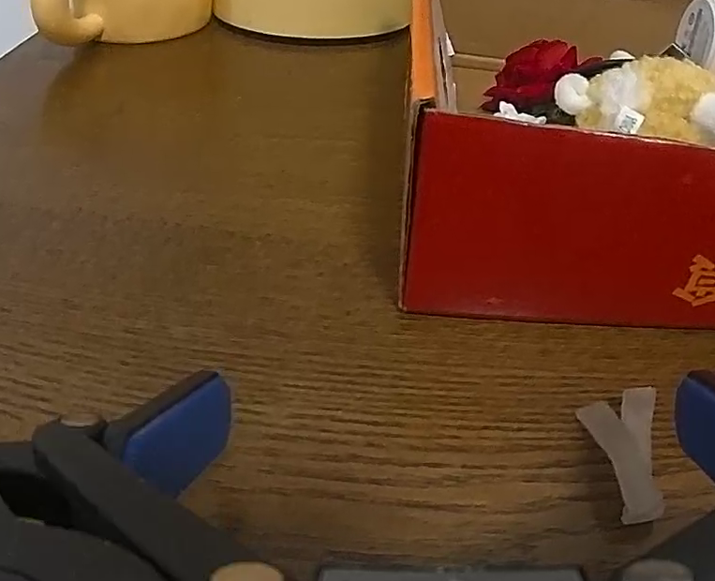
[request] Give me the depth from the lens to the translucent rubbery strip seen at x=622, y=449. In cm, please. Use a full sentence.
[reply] Measured from the camera, the translucent rubbery strip seen at x=622, y=449 is 17.3 cm away.
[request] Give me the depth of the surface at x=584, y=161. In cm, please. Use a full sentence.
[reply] Measured from the camera, the surface at x=584, y=161 is 17.5 cm away.
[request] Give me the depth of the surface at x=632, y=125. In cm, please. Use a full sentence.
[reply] Measured from the camera, the surface at x=632, y=125 is 20.4 cm away.
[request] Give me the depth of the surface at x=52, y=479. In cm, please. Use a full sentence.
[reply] Measured from the camera, the surface at x=52, y=479 is 8.7 cm away.
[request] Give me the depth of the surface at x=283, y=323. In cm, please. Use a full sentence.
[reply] Measured from the camera, the surface at x=283, y=323 is 21.4 cm away.
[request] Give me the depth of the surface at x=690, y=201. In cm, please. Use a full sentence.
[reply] Measured from the camera, the surface at x=690, y=201 is 18.0 cm away.
